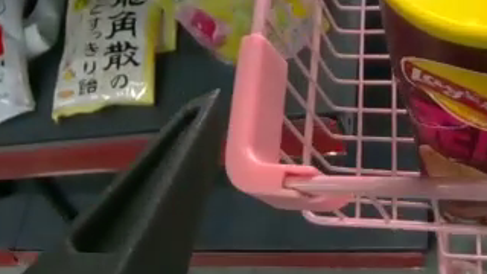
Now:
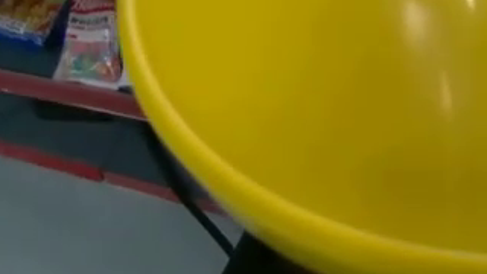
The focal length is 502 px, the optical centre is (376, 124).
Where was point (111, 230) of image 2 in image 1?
out of view
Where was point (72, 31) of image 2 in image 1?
out of view
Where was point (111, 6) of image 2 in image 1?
out of view
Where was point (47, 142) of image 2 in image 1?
out of view
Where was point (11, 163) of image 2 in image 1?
out of view
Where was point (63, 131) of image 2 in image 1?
out of view
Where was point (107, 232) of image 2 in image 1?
out of view
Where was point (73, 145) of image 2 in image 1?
out of view
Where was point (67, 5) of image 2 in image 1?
out of view
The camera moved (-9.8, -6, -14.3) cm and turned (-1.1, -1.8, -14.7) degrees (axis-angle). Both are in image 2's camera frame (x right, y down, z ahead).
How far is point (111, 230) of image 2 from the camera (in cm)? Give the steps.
Same point in image 1: out of view, so can't triangulate
Depth ≈ 121.2 cm
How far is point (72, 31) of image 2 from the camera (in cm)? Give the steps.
Same point in image 1: out of view, so can't triangulate
Depth ≈ 79.1 cm
